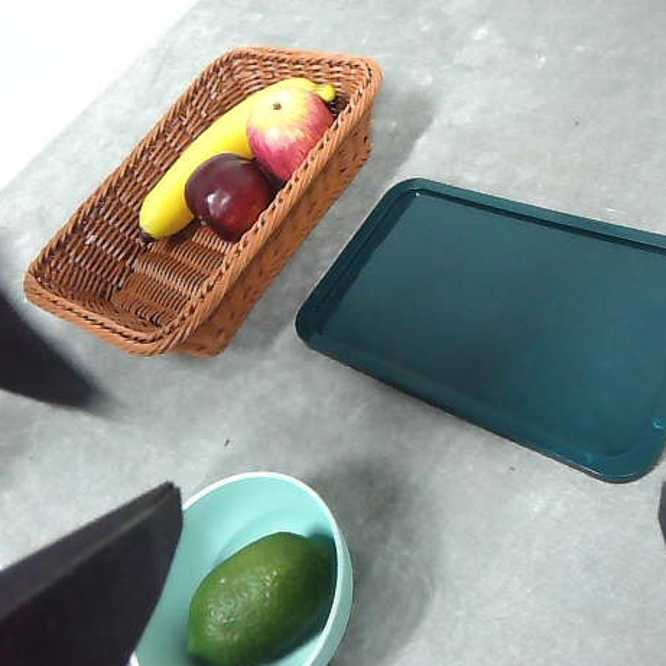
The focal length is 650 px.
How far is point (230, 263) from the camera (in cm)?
44.7
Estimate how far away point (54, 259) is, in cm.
51.5
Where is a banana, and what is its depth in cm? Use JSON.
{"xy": [200, 161], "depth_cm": 52.4}
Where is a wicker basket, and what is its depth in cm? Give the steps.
Position in the image: (165, 296)
Opposite edges: (101, 337), (338, 52)
Apparent span = sqrt((338 - 101)^2 + (337 - 52)^2) = 371 px
Actual span: about 29.0 cm
Depth = focal length * actual span / apparent span = 650 * 29.0 / 371 = 50.8 cm
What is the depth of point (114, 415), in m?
0.49
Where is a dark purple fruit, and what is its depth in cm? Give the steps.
Position in the image: (228, 192)
Opposite edges: (204, 222), (251, 162)
Apparent span = sqrt((251 - 204)^2 + (222 - 162)^2) = 76 px
Actual span: about 5.8 cm
Depth = focal length * actual span / apparent span = 650 * 5.8 / 76 = 49.6 cm
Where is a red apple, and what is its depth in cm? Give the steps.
Position in the image: (286, 130)
Opposite edges: (257, 160), (314, 91)
Apparent span = sqrt((314 - 257)^2 + (160 - 91)^2) = 89 px
Actual span: about 6.9 cm
Depth = focal length * actual span / apparent span = 650 * 6.9 / 89 = 50.4 cm
